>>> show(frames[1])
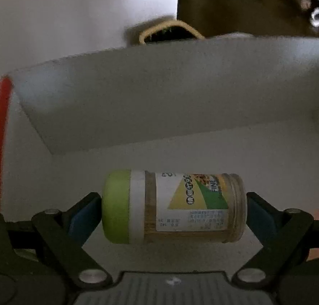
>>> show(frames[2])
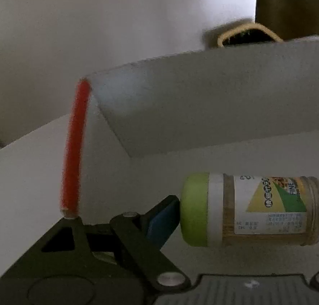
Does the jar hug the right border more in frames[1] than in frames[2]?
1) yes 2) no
2)
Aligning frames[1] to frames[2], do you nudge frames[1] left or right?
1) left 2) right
2)
